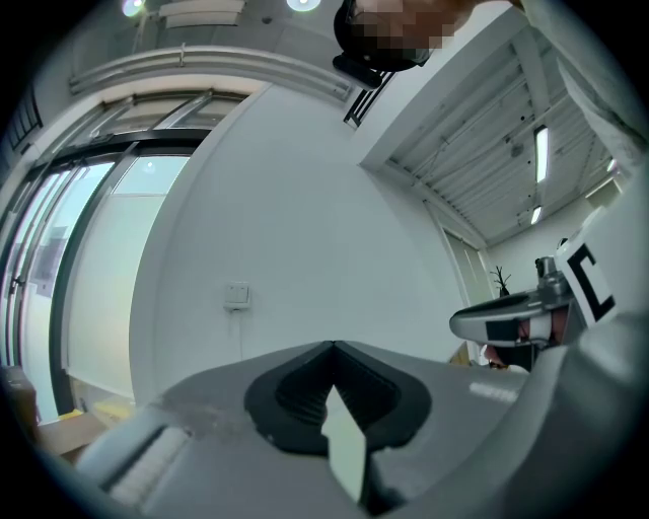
How far into the scene is point column 366, row 158, counting from the camera? Roughly is fine. -> approx. 115 centimeters
am i right that point column 221, row 326 is further from camera than point column 220, row 253
Reply YES or NO. -> NO
For this image, determine the depth of point column 335, row 235. Roughly is fine. -> approx. 76 centimeters
How far off is point column 400, row 142 from whoever took this picture? Roughly is fine. -> approx. 99 centimeters
Distance between point column 220, row 253 and point column 366, row 158 please
Roughly is fine. -> approx. 129 centimeters
Give the depth of point column 214, row 302 relative to the camera. Roughly is fine. -> approx. 42 centimeters
Estimate depth: point column 219, row 300. Roughly is fine. -> approx. 43 centimeters
